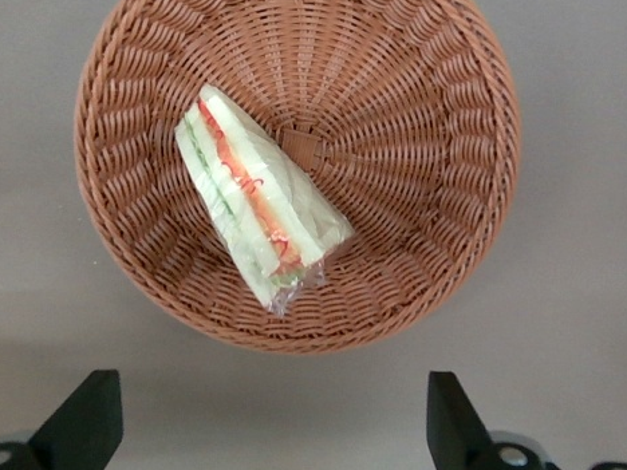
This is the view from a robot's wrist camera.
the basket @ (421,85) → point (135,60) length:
8 in
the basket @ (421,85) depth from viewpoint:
14 in
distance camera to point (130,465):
20 in
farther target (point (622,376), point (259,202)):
point (622,376)
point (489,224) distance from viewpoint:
14 in
